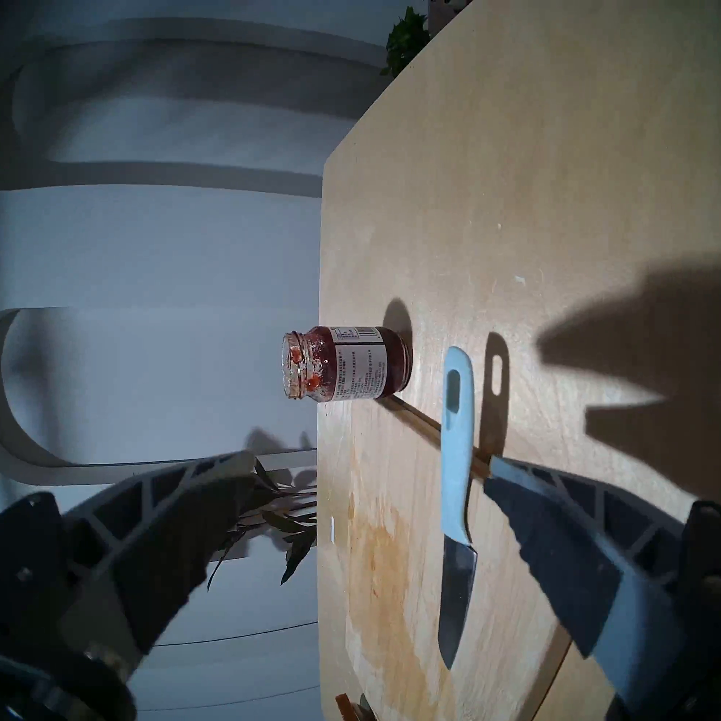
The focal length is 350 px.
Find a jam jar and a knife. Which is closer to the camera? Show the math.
Jam jar: pixel (329, 361), depth: about 24.6 cm
Knife: pixel (458, 369), depth: about 16.9 cm
Depths: 16.9 < 24.6
Closer to the camera: knife
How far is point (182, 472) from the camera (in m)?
0.086
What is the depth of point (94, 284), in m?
1.309
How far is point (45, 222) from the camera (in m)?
1.188
